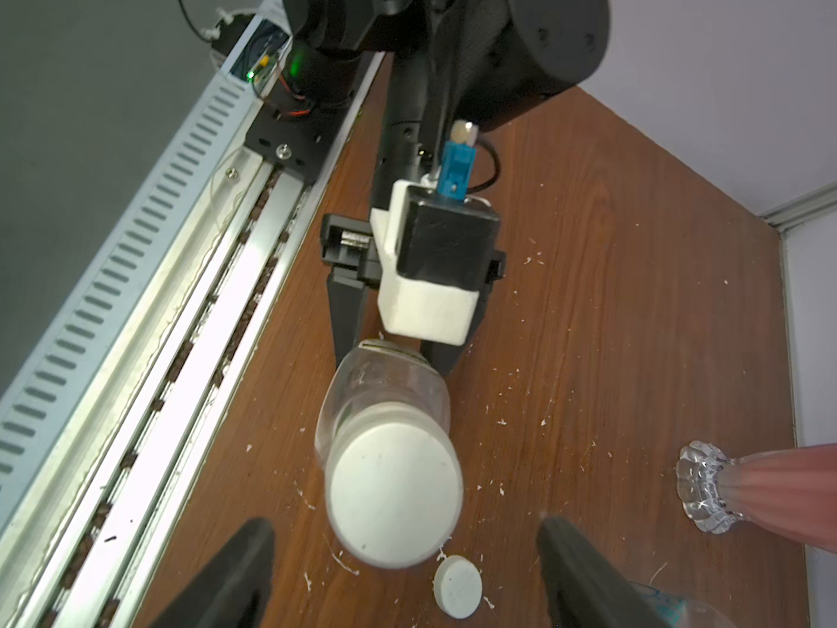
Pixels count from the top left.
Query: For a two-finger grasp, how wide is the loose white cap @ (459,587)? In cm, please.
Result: That'd be about 4.7 centimeters.
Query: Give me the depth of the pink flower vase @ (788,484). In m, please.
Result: Around 0.353 meters.
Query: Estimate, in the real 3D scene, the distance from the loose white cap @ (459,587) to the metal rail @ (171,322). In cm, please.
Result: Around 31.1 centimeters, point to point.
